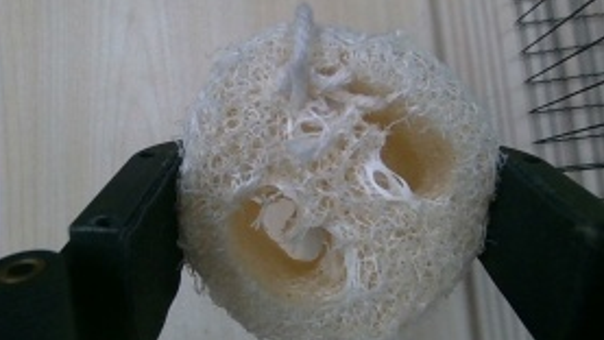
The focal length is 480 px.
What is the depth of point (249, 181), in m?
0.082
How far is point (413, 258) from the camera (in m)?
0.081
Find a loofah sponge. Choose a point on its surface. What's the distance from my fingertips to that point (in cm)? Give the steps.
Where the fingertips would meet: pixel (322, 164), depth ≈ 11.2 cm
Loofah sponge: pixel (339, 171), depth ≈ 8.1 cm
Ahead = object depth - fingertip depth = 8.1 - 11.2 = -3.1 cm
Right of the fingertips ≈ 0.0 cm
Down from the fingertips ≈ -0.1 cm
Straight-line distance = √(ahead² + right² + down²) = √((-3.1)² + 0.0² + (-0.1)²) = 3.1 cm
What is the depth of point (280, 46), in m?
0.084
